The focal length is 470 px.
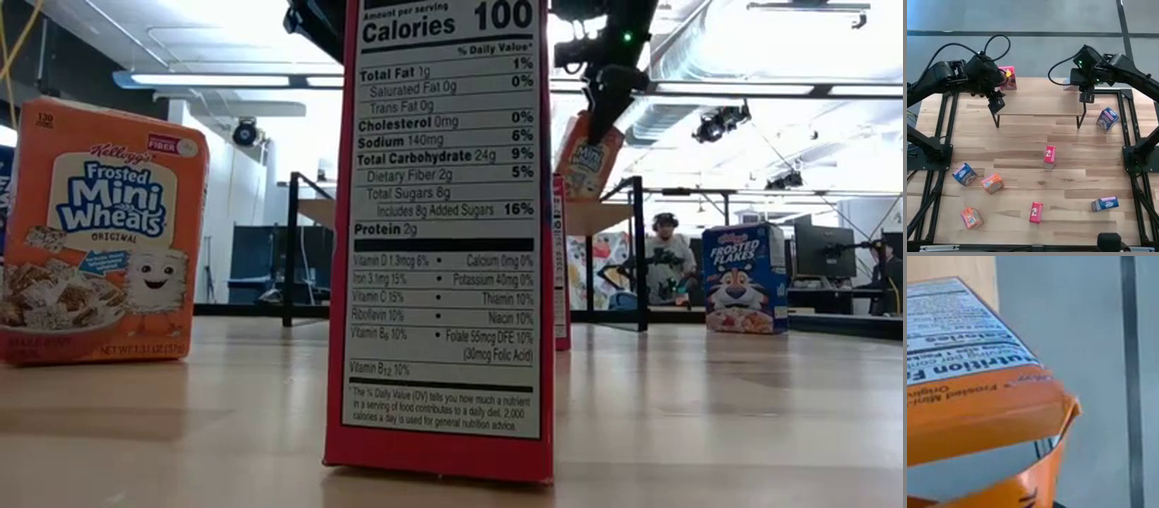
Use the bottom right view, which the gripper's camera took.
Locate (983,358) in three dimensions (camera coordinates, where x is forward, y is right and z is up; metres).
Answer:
(0.087, -0.009, 0.004)

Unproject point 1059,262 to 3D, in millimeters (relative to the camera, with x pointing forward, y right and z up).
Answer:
(1651, 74, 388)

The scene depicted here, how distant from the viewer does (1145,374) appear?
76.62 inches

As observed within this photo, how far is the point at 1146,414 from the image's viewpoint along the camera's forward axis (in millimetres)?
1959

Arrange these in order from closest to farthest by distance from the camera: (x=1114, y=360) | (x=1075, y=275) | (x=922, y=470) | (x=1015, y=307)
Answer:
1. (x=922, y=470)
2. (x=1015, y=307)
3. (x=1075, y=275)
4. (x=1114, y=360)

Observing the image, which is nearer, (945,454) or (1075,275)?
(945,454)

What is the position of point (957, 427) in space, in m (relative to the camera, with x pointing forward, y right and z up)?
(0.068, -0.011, -0.006)

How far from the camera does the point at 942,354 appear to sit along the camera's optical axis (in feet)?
0.292

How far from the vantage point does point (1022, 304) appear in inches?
61.18

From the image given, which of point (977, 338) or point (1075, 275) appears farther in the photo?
point (1075, 275)

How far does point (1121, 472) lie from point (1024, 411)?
186.5cm

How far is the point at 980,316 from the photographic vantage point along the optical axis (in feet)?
0.355

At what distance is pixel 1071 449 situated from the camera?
5.598ft

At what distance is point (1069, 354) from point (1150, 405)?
464mm

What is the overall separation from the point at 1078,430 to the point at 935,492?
1.676m

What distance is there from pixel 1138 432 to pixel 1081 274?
0.639m

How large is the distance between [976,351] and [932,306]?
0.031m

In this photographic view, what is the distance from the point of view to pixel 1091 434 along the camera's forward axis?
1768mm

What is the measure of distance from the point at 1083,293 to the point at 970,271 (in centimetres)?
152.8

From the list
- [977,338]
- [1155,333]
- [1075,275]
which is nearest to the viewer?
[977,338]

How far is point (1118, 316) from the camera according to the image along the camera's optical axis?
6.049 feet

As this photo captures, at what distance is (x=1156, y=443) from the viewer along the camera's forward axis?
2001mm
